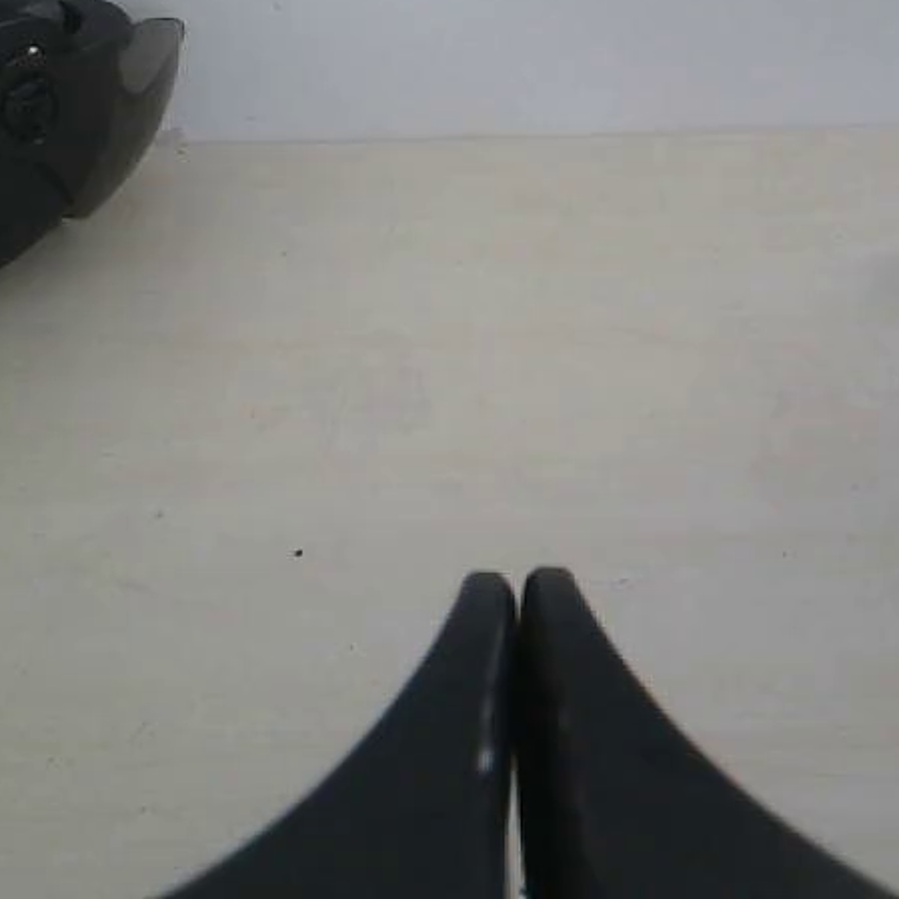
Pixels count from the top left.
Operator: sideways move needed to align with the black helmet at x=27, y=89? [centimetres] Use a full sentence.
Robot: To line the gripper up with the black helmet at x=27, y=89, it needs to move 21.7 cm left.
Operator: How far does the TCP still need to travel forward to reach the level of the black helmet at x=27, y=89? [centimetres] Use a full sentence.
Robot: The remaining forward travel before the fingers are even with the black helmet at x=27, y=89 is 36.2 cm.
